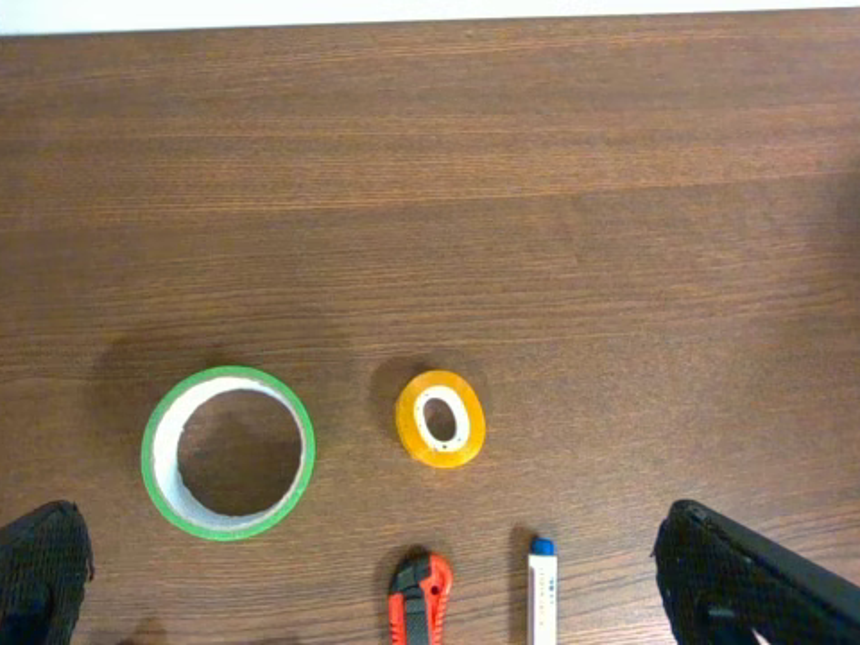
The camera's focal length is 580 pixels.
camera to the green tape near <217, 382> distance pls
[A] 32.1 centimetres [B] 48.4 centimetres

A

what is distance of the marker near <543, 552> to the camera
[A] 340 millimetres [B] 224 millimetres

A

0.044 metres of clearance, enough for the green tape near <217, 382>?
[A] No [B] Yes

A

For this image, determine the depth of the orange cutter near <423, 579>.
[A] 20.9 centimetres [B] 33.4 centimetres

B

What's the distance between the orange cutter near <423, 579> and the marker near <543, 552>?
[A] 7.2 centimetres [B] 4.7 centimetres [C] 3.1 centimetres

A

